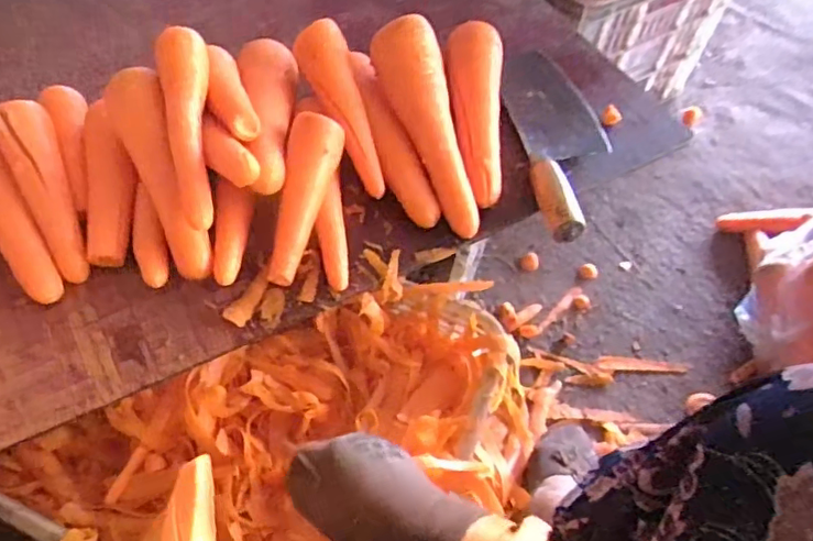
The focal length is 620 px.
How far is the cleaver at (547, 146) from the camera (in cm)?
62.0
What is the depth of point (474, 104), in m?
0.595
